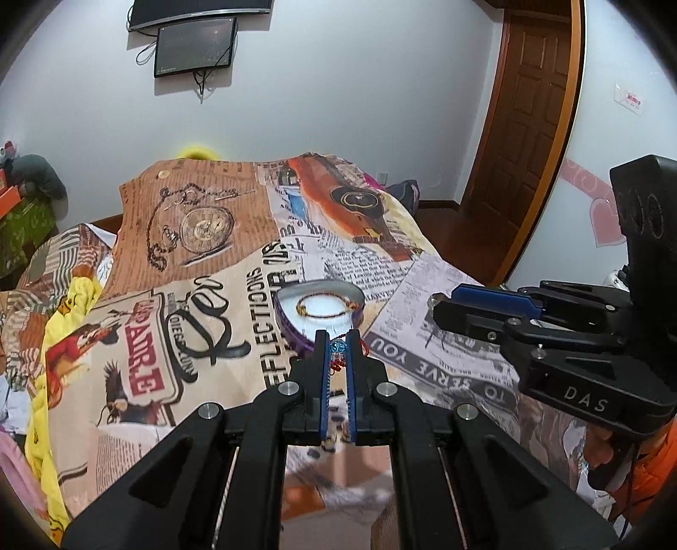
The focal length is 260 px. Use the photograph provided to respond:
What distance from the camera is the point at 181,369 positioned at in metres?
0.23

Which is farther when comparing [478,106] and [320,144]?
[478,106]

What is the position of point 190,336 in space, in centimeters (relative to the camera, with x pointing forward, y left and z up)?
(26.3, 17.4, -7.5)

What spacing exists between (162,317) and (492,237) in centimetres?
217.1

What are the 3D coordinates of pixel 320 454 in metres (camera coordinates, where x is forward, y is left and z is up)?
(0.171, 0.015, -0.145)

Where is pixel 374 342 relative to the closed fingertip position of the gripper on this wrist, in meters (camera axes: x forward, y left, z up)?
(0.153, -0.040, -0.043)

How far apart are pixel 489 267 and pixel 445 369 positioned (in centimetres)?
161.0

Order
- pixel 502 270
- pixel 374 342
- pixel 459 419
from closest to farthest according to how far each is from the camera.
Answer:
pixel 459 419
pixel 374 342
pixel 502 270

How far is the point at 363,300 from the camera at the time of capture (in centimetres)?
29.5

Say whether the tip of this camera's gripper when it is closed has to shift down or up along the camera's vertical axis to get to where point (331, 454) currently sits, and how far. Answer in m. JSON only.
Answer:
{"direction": "down", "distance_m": 0.111}

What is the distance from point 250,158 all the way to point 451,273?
1294mm

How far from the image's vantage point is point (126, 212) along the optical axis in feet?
1.57

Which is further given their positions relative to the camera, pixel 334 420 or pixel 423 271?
pixel 423 271

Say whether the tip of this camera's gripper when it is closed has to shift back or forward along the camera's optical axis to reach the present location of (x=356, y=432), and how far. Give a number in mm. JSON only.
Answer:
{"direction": "back", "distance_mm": 65}

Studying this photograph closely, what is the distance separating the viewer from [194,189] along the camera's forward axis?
21.39 inches

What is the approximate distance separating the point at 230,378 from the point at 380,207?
0.63 m

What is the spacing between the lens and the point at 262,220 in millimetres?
527

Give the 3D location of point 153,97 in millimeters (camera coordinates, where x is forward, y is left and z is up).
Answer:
(823, 929, 880)

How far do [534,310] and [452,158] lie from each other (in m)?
2.15

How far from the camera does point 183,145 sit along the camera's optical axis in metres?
1.08

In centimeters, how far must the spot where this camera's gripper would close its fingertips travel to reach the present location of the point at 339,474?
12.3

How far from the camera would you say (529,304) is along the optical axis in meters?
0.12

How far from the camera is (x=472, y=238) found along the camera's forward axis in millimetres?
1856

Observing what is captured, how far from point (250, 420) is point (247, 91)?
145.5 cm

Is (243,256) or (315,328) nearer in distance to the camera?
(315,328)

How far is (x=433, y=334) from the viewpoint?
0.30 metres

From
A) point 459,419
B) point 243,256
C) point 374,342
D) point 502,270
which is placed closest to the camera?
point 459,419
